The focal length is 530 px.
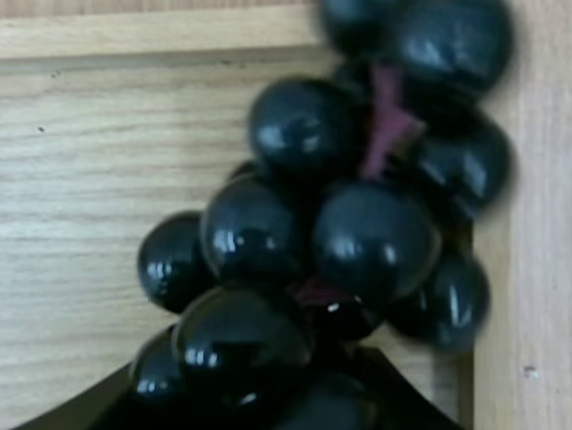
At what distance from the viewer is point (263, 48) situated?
0.109 meters

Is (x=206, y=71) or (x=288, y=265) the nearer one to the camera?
(x=288, y=265)

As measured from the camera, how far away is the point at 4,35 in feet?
0.371

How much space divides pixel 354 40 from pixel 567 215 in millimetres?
73

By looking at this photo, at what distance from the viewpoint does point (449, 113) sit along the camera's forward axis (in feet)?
0.300

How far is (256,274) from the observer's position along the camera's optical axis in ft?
0.280

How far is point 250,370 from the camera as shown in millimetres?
77

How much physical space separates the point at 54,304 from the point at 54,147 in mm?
39

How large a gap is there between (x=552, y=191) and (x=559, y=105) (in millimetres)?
21

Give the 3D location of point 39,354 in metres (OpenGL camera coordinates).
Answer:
(-0.062, -0.035, -0.136)

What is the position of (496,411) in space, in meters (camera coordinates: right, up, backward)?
(0.046, -0.043, -0.112)

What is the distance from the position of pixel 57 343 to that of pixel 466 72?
11.5cm

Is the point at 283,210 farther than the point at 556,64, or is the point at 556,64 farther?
the point at 556,64

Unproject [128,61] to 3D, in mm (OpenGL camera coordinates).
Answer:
(-34, 34, -119)

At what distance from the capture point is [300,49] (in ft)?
0.366

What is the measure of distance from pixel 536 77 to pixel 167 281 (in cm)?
9.7

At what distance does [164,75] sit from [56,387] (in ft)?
0.271

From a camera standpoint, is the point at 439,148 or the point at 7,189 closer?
the point at 439,148

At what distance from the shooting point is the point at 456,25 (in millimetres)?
84

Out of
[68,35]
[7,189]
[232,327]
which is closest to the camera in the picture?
[232,327]

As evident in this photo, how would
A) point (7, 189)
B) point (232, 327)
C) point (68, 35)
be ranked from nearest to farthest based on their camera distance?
point (232, 327)
point (68, 35)
point (7, 189)

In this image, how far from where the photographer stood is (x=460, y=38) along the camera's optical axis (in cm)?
8.4

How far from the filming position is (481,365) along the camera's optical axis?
111 millimetres
